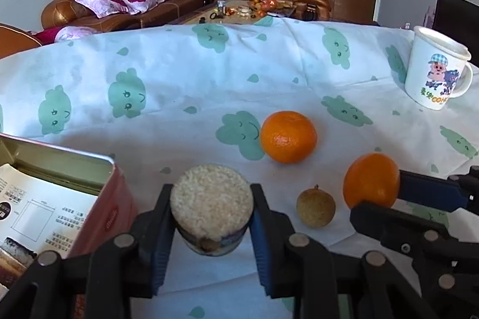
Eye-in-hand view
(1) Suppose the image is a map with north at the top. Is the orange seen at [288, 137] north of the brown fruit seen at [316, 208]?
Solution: Yes.
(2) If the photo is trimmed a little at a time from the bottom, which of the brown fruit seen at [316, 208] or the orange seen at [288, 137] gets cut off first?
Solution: The brown fruit.
